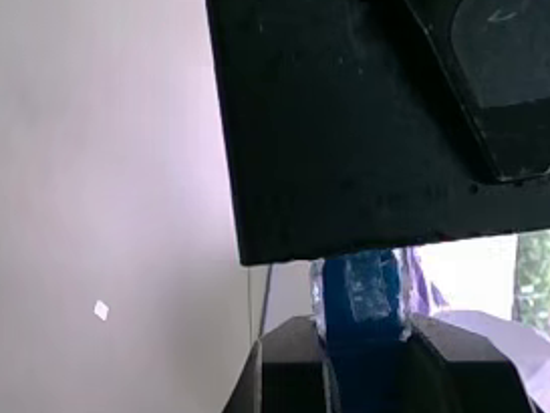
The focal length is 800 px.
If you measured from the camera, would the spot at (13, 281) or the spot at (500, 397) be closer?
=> The spot at (500, 397)
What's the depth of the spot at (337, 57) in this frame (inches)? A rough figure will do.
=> 3 in
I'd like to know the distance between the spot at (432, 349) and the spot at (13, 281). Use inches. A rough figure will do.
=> 5 in
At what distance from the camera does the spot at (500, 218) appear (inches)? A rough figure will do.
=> 3 in
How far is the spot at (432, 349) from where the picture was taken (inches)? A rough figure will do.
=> 3 in
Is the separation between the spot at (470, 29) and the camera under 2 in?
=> No
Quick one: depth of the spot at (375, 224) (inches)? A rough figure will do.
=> 3 in
